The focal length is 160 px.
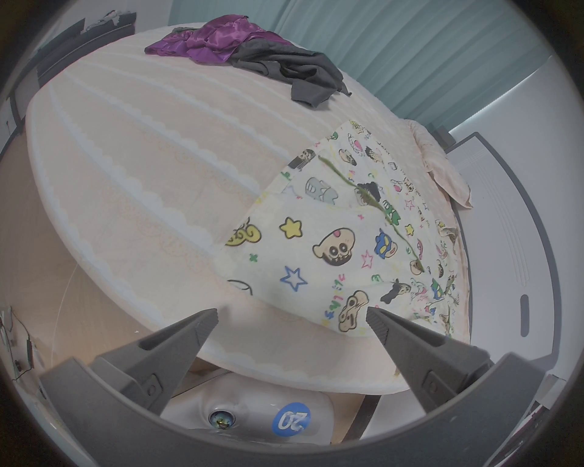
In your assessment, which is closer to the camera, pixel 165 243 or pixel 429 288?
pixel 165 243

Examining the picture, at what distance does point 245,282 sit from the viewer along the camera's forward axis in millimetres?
122

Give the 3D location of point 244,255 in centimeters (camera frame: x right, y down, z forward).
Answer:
(-3.9, 1.8, 12.7)

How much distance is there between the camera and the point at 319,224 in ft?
0.531

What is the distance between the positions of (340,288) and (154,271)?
6.77 inches

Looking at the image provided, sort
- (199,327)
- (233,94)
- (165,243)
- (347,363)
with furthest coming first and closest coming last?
(233,94) → (347,363) → (165,243) → (199,327)

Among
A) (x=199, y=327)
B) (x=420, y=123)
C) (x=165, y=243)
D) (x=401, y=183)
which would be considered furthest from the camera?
(x=420, y=123)

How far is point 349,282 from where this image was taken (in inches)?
6.34

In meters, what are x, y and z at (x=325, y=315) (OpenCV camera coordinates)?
(0.033, 0.079, 0.139)

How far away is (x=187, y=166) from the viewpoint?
13.6 centimetres

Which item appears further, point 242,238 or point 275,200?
point 275,200

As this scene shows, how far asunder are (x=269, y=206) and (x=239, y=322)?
0.109m

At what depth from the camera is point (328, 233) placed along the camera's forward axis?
0.532 feet

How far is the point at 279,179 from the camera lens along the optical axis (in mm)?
178

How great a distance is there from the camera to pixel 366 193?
22.9 centimetres

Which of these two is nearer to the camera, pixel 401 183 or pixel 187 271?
pixel 187 271

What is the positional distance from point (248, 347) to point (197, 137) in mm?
226

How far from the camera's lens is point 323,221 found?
0.536ft

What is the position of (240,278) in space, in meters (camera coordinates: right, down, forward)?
(-0.041, 0.036, 0.121)

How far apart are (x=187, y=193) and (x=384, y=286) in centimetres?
24.4

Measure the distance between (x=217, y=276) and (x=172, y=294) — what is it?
4.0cm

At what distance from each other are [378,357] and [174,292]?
0.245 meters

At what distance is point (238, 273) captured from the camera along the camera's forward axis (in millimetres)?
121
